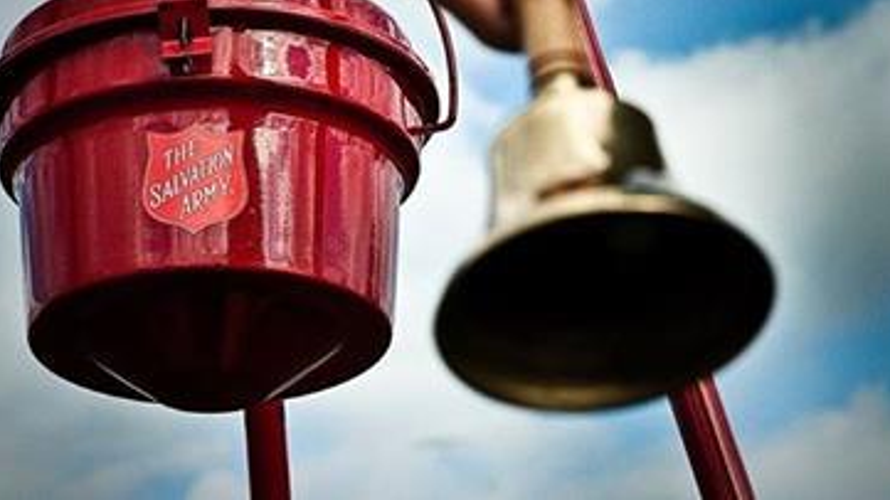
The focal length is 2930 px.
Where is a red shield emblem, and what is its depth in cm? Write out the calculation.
Position in the image: (195, 178)
Opposite edges: (144, 208), (240, 149)
Apparent span = sqrt((240 - 144)^2 + (208 - 149)^2) = 113 px
Actual span: about 6.0 cm
Distance from the camera = focal length * actual span / apparent span = 2930 * 6.0 / 113 = 155.6 cm
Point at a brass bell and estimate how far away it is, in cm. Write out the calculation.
Position in the image: (595, 267)
Opposite edges: (548, 84), (632, 402)
Apparent span = sqrt((632 - 548)^2 + (402 - 84)^2) = 329 px
Actual span: about 10.5 cm
Distance from the camera = focal length * actual span / apparent span = 2930 * 10.5 / 329 = 93.5 cm
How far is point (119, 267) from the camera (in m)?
1.562
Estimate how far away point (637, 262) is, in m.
0.940
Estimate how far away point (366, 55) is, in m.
1.663
